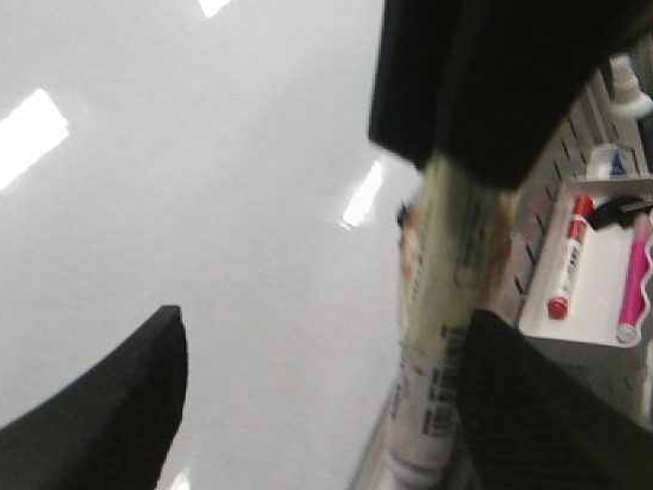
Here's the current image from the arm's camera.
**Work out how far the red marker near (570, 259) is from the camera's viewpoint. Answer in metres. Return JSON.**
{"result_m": 0.503}

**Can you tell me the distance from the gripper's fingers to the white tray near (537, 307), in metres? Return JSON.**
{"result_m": 0.398}

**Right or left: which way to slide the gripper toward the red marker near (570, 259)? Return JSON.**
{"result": "right"}

